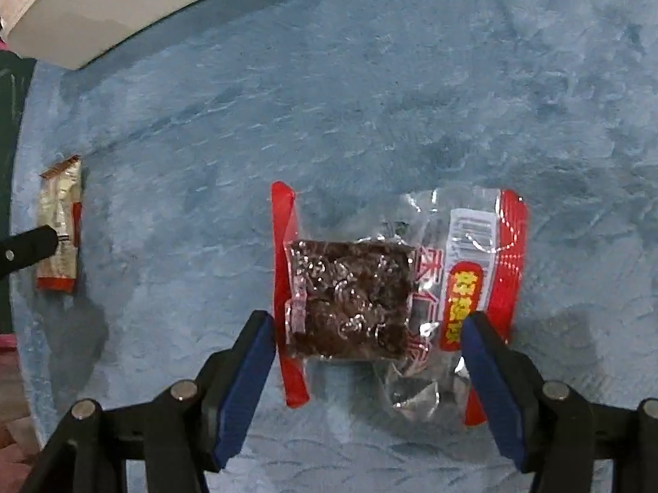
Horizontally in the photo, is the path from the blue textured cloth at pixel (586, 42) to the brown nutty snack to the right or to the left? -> left
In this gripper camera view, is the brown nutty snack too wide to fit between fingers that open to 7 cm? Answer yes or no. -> no
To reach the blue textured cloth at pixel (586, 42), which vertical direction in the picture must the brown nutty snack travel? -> up
